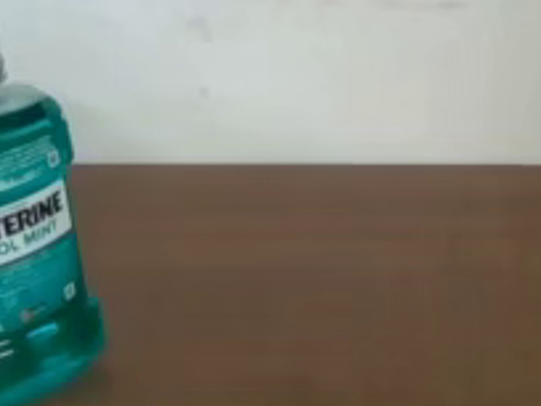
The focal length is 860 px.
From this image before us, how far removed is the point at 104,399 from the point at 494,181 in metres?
0.34

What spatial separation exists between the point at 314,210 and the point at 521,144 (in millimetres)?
185

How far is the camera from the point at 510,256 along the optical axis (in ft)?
1.68

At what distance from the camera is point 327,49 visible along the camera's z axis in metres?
0.63

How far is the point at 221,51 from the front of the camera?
0.64 meters

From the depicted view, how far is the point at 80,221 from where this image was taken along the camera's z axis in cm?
57.4

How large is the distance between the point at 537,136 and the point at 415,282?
222mm

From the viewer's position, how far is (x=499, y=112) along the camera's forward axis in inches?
25.26

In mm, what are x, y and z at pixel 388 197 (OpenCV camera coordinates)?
(83, -3, 593)

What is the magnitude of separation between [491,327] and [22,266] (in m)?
0.23

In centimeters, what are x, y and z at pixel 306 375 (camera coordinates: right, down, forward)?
(1.8, 8.4, 41.2)

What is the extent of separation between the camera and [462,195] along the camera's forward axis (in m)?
0.59

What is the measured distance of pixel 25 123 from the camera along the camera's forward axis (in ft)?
1.16

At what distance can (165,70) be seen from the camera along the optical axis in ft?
2.11

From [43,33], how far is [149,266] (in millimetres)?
219

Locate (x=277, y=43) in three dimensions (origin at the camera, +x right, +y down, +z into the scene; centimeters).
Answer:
(0.7, -11.3, 63.1)

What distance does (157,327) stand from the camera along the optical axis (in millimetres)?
453

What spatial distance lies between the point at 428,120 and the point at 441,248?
153 mm
